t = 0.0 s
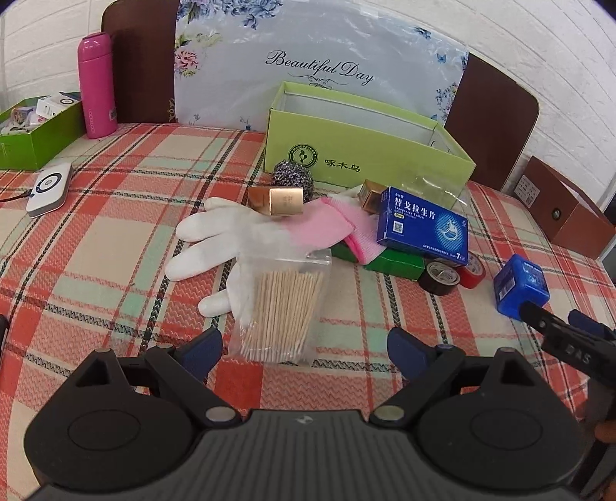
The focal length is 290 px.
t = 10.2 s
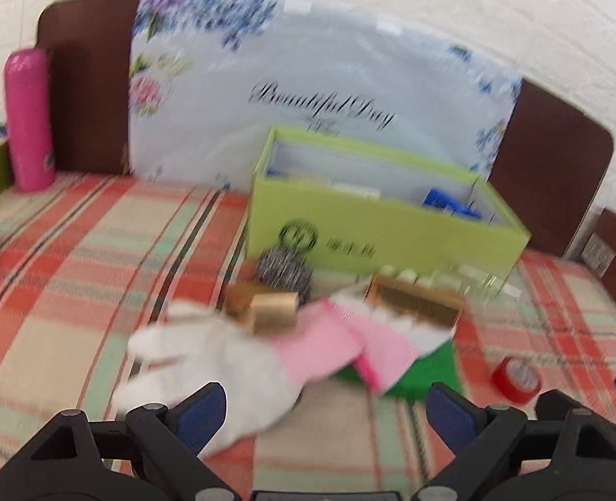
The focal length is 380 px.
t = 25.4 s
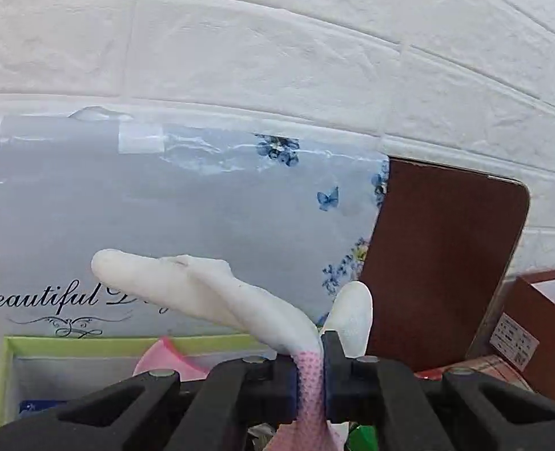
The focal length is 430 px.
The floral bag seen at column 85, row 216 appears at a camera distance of 25.7 cm.
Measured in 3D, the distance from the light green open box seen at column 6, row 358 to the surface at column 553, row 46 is 57.7 cm.
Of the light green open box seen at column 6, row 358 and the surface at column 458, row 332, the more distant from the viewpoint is the surface at column 458, row 332.
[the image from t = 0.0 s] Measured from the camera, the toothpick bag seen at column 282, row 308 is 21.2 cm away.
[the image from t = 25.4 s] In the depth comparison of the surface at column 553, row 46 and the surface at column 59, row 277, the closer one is the surface at column 59, row 277.
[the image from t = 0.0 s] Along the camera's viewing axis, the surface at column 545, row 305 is 30.7 cm out.
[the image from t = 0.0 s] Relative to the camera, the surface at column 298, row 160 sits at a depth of 34.1 cm.
